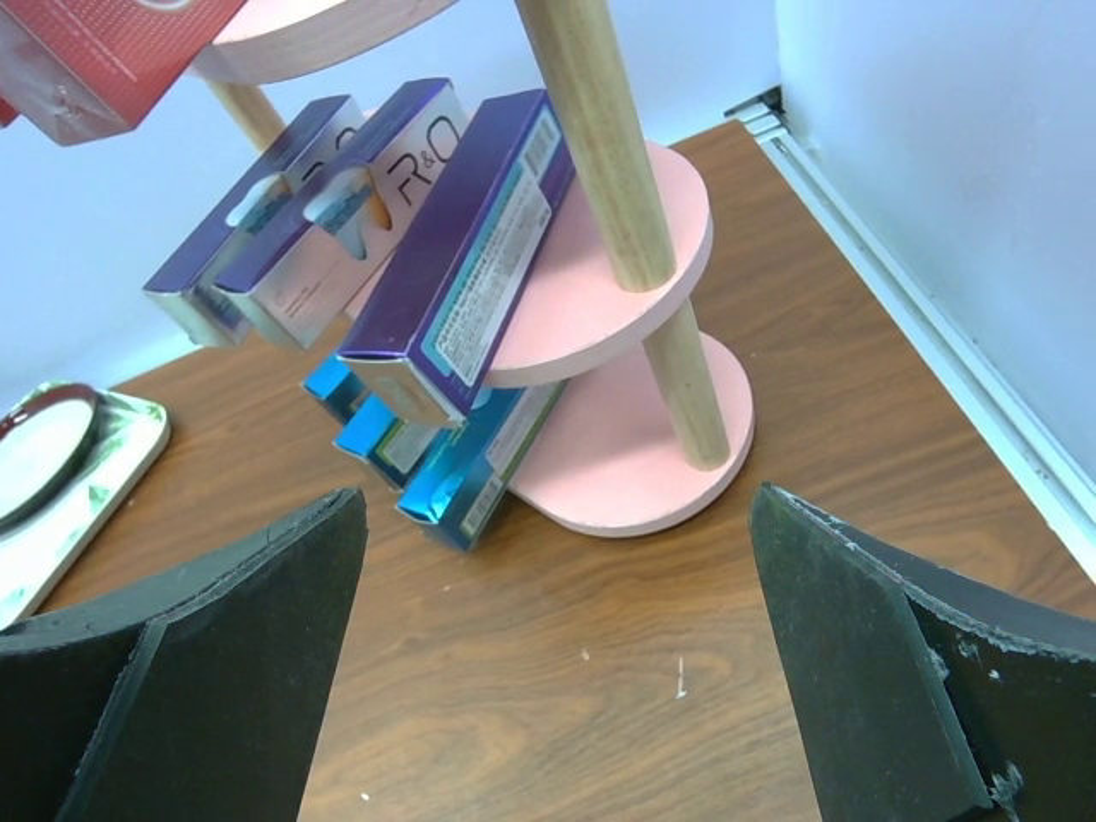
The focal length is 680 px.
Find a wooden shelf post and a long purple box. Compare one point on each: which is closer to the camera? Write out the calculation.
Wooden shelf post: at (572, 35), depth ≈ 22.2 cm
Long purple box: at (420, 343), depth ≈ 28.0 cm
Compare the depths: 22.2 < 28.0
Answer: wooden shelf post
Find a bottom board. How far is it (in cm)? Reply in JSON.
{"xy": [607, 471], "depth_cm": 46.6}
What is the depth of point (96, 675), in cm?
6.5
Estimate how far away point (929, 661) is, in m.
0.08
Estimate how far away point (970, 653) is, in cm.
6.9
